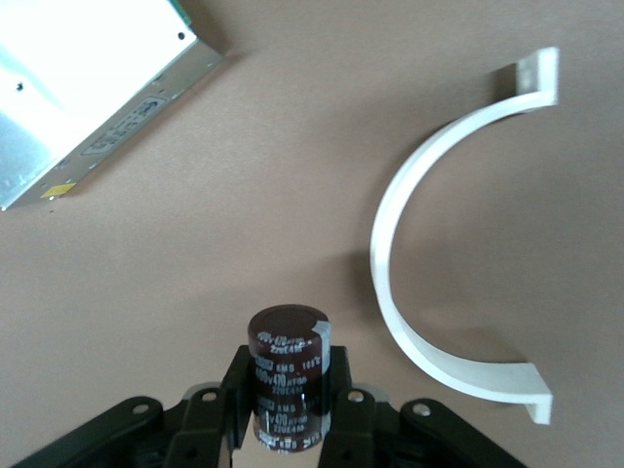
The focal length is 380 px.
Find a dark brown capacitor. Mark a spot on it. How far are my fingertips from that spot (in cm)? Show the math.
Where the fingertips would meet: at (291, 381), depth: about 16.4 cm
Dark brown capacitor: at (288, 375), depth: about 12.6 cm
Ahead = object depth - fingertip depth = 12.6 - 16.4 = -3.8 cm
Right of the fingertips: about 0.1 cm
Down from the fingertips: about -1.6 cm
Straight-line distance = sqrt(ahead^2 + right^2 + down^2) = sqrt((-3.8)^2 + 0.1^2 + (-1.6)^2) = 4.1 cm
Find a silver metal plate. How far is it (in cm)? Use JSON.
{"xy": [83, 94], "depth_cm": 16.8}
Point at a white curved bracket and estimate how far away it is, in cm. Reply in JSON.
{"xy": [382, 245], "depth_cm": 19.0}
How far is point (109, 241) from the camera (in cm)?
22.6
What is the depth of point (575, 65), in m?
0.19
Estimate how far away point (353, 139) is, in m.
0.20
